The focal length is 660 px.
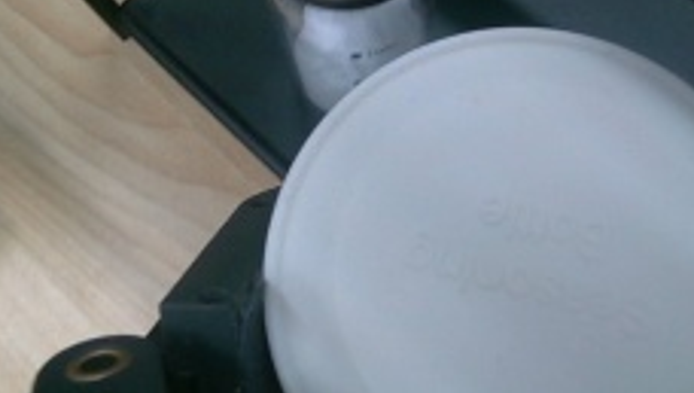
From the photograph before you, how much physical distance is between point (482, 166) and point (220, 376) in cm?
3.8

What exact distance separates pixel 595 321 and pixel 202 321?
4.3 centimetres

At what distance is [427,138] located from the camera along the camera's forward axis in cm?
8.2

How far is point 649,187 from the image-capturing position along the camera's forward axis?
0.076 meters

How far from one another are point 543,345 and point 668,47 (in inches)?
10.81

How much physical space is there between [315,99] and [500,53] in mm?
217

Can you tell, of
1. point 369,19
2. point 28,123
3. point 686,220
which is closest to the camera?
point 686,220

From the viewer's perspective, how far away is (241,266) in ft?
0.272

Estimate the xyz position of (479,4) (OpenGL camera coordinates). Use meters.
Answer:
(0.064, 0.093, -0.312)

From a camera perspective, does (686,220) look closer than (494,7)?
Yes

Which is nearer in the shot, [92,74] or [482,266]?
[482,266]

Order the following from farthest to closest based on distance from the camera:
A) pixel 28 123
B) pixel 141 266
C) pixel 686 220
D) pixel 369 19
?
pixel 28 123, pixel 141 266, pixel 369 19, pixel 686 220

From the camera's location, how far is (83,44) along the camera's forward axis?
33.7 centimetres

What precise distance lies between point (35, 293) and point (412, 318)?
272mm

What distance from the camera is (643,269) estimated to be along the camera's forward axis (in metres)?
0.073

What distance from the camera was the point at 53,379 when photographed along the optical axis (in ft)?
0.228

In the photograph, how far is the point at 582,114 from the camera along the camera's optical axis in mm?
79

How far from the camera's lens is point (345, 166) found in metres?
0.084

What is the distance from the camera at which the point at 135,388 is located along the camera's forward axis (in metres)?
0.067

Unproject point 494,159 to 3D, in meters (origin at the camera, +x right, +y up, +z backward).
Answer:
(0.018, 0.005, -0.080)

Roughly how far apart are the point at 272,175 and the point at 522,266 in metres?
0.241

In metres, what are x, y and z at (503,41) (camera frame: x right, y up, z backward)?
(0.020, 0.020, -0.083)

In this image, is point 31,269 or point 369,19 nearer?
point 369,19
